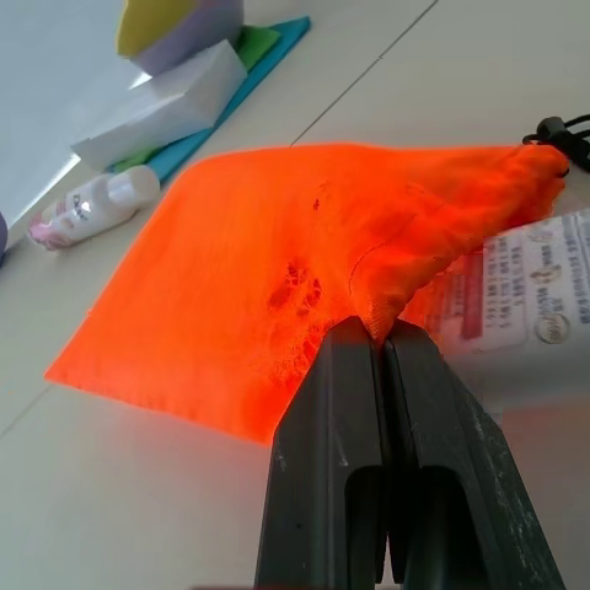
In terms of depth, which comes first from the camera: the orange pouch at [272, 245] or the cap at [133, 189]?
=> The orange pouch
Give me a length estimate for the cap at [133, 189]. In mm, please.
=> 39 millimeters
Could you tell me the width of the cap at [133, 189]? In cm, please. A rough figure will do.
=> 3 centimeters
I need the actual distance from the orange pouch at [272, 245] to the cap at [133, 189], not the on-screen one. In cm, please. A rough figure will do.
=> 24 centimeters
